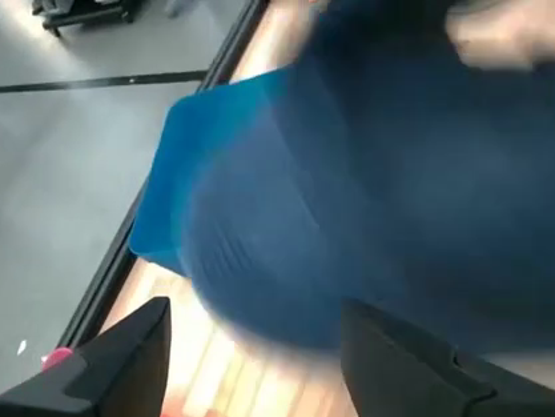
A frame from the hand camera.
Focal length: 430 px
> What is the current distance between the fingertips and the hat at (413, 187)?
approx. 2.1 in
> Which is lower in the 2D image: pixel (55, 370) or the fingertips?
pixel (55, 370)
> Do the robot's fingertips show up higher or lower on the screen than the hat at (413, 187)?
lower
